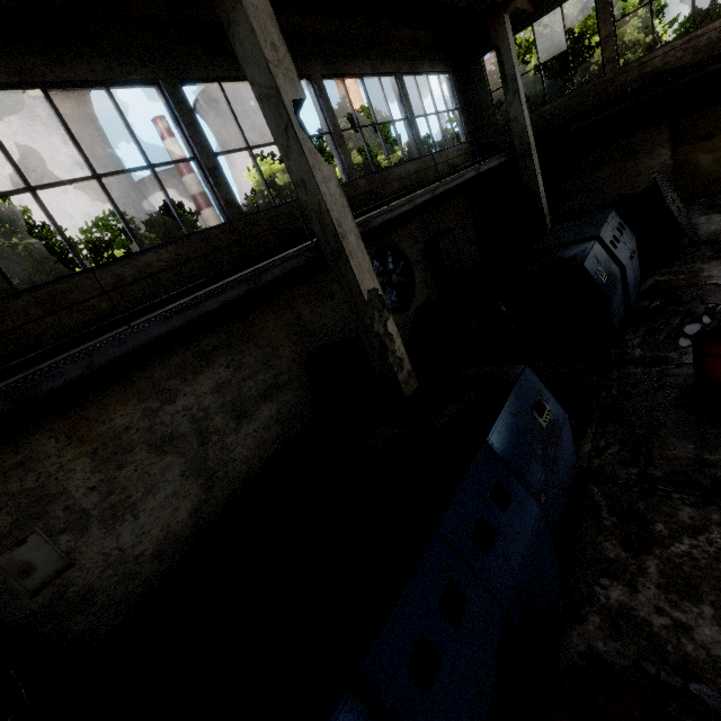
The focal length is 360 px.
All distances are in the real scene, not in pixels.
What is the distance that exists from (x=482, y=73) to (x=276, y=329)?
14.0m

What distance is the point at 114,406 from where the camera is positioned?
5805mm

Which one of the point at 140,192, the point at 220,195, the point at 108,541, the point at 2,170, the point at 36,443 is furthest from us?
the point at 140,192

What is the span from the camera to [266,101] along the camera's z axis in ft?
16.1

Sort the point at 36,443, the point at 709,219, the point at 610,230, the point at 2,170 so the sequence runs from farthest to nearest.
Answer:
the point at 2,170
the point at 709,219
the point at 610,230
the point at 36,443

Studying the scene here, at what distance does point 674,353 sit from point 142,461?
30.5ft

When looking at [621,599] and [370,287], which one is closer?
[621,599]

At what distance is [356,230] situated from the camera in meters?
5.66

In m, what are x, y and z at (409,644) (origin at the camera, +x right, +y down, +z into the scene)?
(0.32, 1.85, 2.34)

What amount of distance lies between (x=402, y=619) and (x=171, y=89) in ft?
28.7

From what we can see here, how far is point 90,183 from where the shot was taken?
60.7 metres

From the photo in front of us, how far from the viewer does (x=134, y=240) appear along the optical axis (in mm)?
6160

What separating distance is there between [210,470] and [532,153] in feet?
43.3

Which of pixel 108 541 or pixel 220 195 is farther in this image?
pixel 220 195

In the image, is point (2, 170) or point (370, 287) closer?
point (370, 287)

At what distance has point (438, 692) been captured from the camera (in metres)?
2.32

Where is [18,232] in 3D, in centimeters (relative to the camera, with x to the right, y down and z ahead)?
(-1157, -433, 1220)

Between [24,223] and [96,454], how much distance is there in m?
12.3

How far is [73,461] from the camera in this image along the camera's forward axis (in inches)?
213

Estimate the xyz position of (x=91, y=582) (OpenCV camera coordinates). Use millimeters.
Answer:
(-4105, 3399, 5508)

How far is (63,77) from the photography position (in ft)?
18.0

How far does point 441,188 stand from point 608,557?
7.97 metres

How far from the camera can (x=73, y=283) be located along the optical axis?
5.49m
